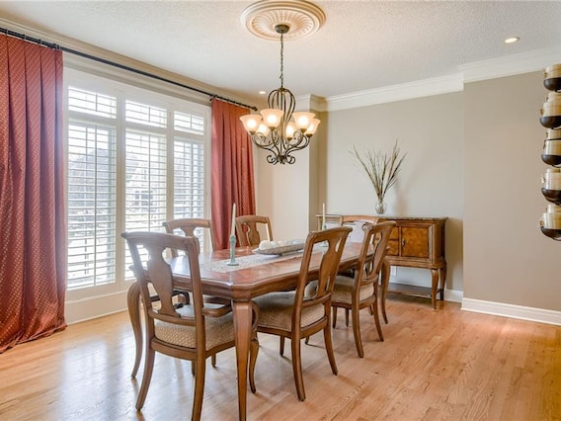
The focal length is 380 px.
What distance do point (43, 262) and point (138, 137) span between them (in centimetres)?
158

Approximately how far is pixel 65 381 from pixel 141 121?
2693 millimetres

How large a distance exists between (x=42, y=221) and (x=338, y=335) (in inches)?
108

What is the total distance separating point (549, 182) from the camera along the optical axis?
6.80 feet

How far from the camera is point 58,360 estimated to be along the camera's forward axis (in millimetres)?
2765

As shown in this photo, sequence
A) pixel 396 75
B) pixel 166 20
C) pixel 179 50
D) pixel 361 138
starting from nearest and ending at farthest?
pixel 166 20 < pixel 179 50 < pixel 396 75 < pixel 361 138

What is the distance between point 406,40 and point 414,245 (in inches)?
84.0

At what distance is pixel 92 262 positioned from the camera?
12.1 ft

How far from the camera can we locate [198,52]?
3716mm

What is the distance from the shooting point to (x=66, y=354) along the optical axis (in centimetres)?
287

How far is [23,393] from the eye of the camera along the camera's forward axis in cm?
229

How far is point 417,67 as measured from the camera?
4.11m

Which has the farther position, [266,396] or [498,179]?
[498,179]

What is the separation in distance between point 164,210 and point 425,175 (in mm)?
3162

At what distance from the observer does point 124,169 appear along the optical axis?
3.96 meters

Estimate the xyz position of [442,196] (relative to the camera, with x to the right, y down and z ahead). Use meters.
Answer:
(1.96, -0.17, 4.55)

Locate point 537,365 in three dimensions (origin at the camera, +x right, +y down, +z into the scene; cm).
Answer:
(184, 110, 270)

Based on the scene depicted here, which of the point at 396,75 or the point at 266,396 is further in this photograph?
the point at 396,75

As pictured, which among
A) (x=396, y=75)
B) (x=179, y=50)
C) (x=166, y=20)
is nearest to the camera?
(x=166, y=20)

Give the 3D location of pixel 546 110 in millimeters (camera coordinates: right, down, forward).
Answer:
(1511, -569, 2144)

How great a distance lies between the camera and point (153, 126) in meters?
4.29

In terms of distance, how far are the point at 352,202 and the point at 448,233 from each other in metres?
1.31

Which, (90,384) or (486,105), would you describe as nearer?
(90,384)
